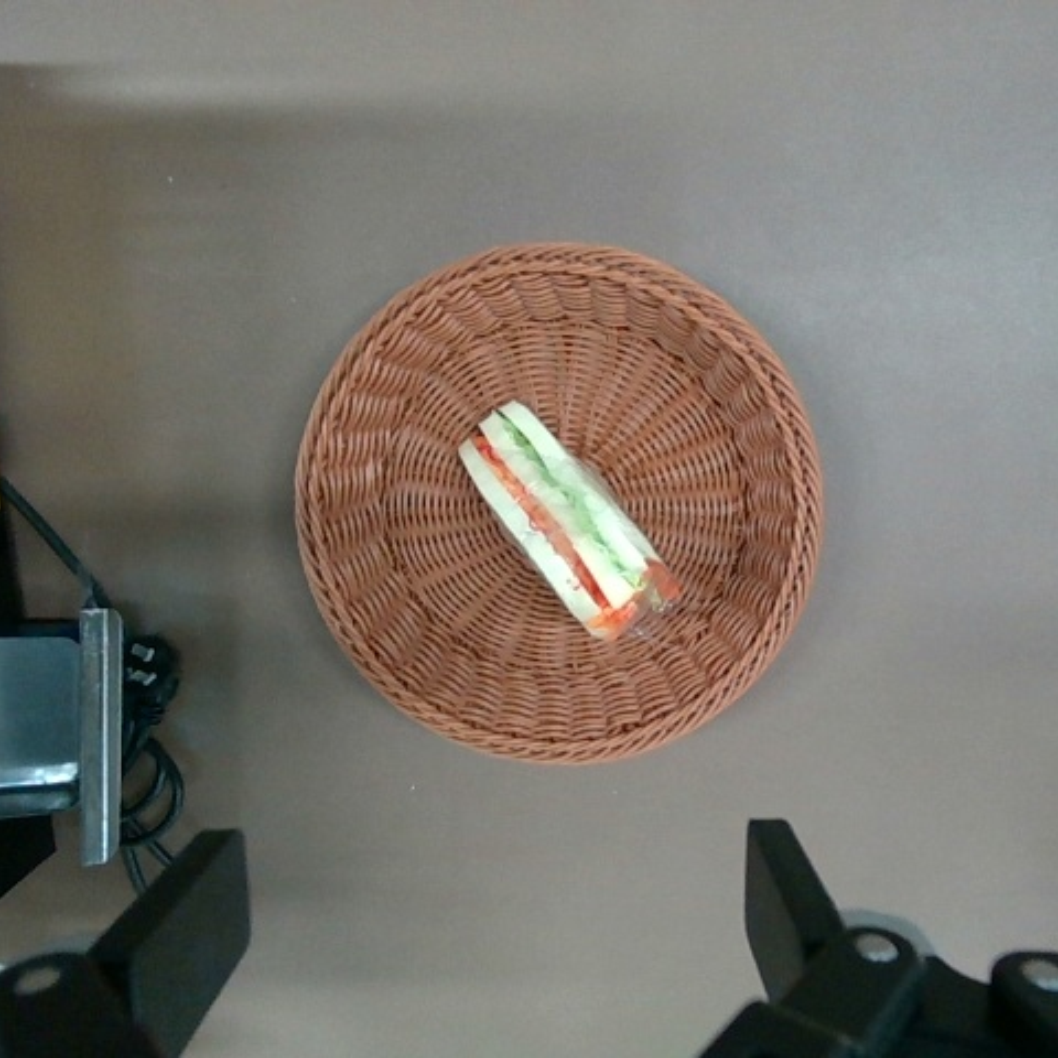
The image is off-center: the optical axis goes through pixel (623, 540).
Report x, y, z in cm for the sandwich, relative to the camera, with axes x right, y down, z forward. [-2.8, -0.7, 43.5]
